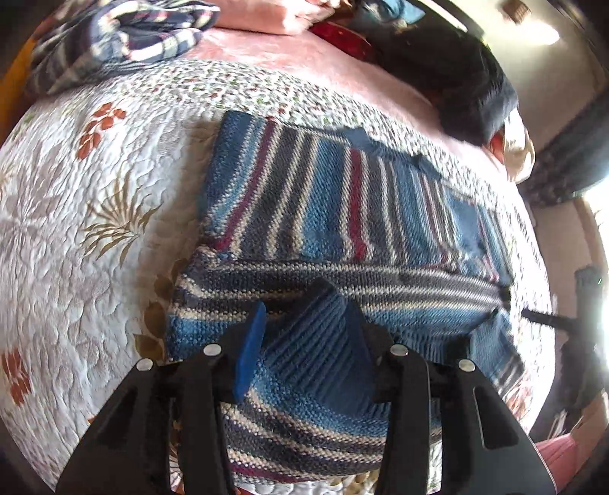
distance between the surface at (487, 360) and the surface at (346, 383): 0.247 m.
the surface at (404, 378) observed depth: 0.062 m.
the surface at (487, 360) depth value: 0.234 m.
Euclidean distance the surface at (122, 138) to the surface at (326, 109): 0.290 m.
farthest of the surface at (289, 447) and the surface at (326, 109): The surface at (326, 109).
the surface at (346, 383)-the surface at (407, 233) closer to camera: The surface at (346, 383).
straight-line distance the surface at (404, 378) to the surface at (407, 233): 0.210 m.
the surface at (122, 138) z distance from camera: 0.186 m.
